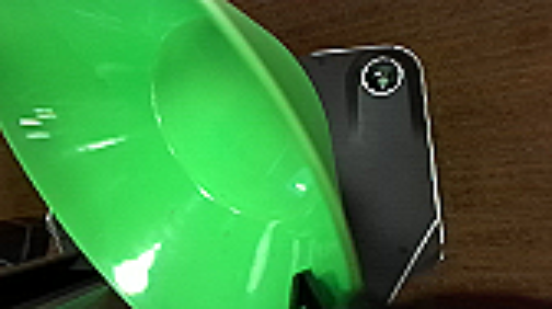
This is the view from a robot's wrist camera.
Relative to the camera, the wide bright green bowl near (165, 149) sits at a depth of 19.2 centimeters.
The camera sees the surface at (264, 195) at a depth of 17.5 centimeters.
Depth-wise, of the surface at (31, 34) and the surface at (346, 80), the nearer is the surface at (31, 34).
Relative to the camera, the surface at (146, 110) sits at a depth of 18.6 centimeters.
